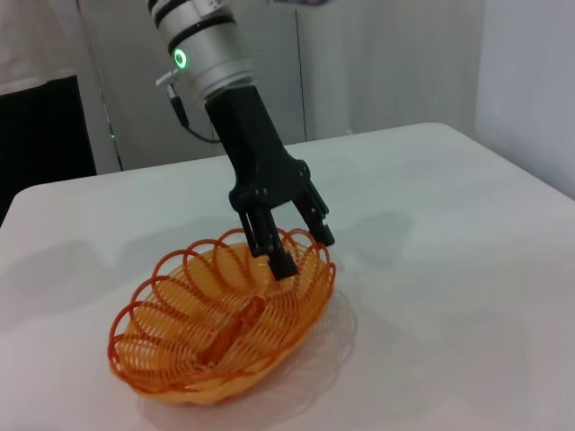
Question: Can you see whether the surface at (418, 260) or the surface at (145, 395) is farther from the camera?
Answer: surface at (418, 260)

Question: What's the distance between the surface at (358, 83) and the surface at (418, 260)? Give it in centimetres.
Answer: 114.6

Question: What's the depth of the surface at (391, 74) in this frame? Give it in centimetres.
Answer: 134.1

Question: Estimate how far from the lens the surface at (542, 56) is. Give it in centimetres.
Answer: 66.7

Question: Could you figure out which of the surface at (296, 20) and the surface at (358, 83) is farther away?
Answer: surface at (296, 20)

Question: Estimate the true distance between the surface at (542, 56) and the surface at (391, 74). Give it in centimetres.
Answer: 69.4

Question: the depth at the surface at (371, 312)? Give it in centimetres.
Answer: 45.7

